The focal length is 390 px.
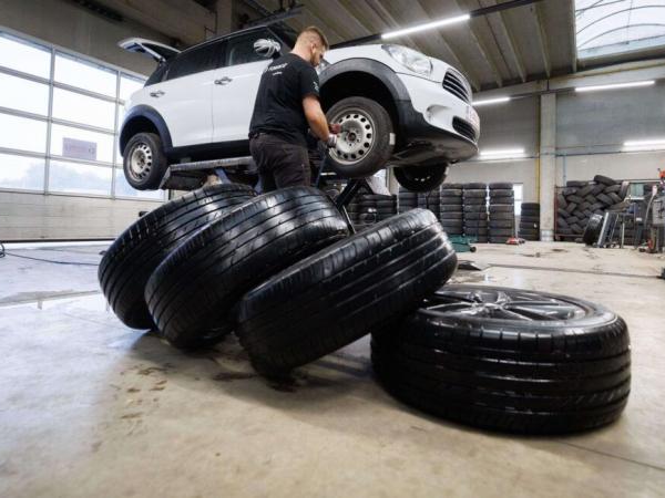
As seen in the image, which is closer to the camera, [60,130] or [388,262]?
[388,262]

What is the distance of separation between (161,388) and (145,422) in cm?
23

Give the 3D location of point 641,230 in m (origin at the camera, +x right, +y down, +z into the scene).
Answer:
(7.73, -0.46, 9.48)

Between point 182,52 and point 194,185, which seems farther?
point 194,185

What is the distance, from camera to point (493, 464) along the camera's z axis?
85 cm

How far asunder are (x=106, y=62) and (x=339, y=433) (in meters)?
10.4

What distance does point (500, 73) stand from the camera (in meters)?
14.0

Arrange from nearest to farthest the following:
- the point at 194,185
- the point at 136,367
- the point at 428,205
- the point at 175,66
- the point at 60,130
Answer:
the point at 136,367 < the point at 175,66 < the point at 194,185 < the point at 60,130 < the point at 428,205

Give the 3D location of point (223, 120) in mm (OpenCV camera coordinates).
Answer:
(-1038, -1236, 3832)

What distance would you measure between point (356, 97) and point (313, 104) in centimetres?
109

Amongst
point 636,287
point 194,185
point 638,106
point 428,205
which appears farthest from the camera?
point 638,106

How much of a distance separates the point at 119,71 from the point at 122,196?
2.84 m

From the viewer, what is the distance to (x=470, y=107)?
3.34 meters

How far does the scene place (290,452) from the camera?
908 millimetres

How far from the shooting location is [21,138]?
7901 mm

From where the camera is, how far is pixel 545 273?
396 cm

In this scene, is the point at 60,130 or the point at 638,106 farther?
the point at 638,106

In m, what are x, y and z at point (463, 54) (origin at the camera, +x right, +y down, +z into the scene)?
(4.20, -6.21, 12.38)

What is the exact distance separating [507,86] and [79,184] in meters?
14.5

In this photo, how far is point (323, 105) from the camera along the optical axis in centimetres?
334

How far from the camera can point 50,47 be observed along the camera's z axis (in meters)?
8.18

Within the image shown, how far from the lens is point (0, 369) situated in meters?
1.42

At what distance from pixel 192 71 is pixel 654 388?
453 centimetres
